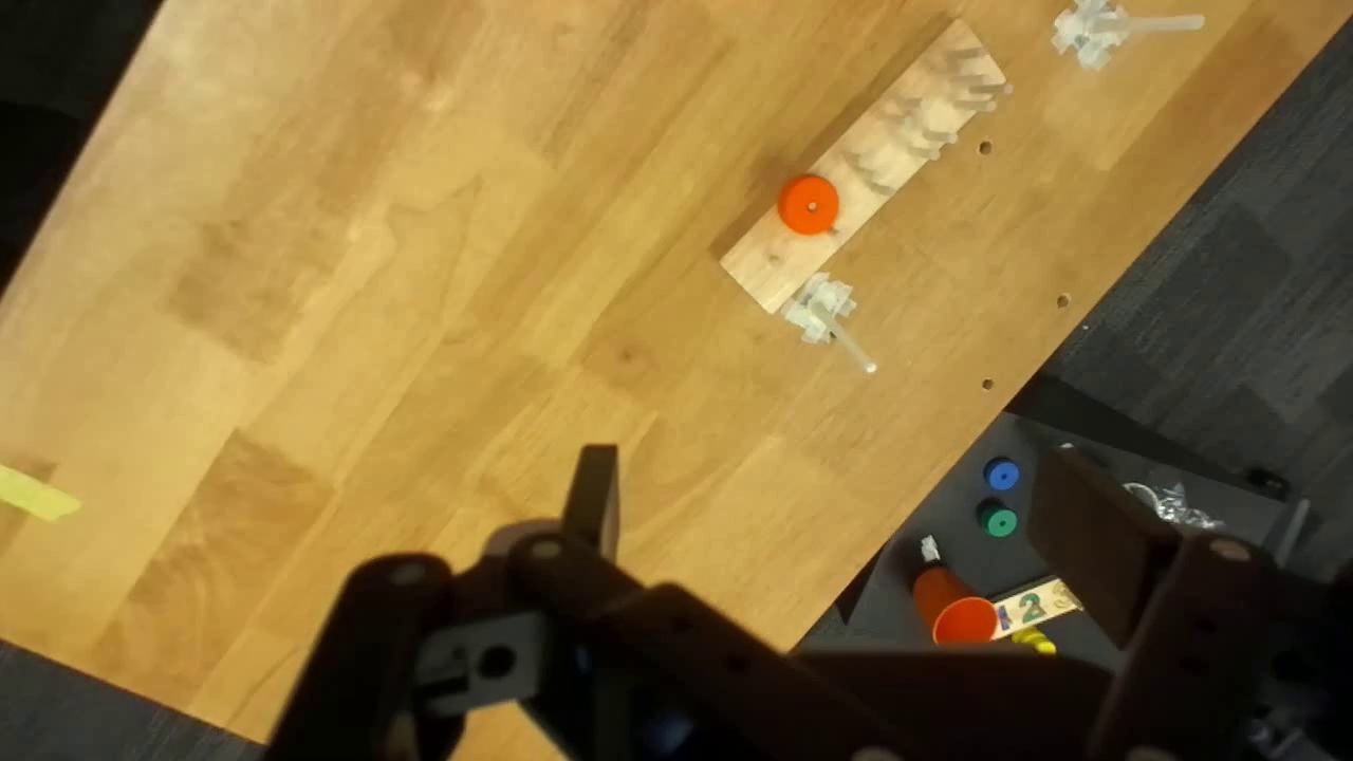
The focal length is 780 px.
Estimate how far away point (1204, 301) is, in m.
1.448
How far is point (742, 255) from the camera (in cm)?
51.8
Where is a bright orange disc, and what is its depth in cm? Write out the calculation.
Location: (810, 202)
Opposite edges: (808, 174), (808, 235)
Apparent size = 235 - 174 = 61 px
Physical size ~ 3.7 cm
Depth = focal length * physical size / apparent size = 780 * 3.7 / 61 = 47.3 cm
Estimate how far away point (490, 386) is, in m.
0.533
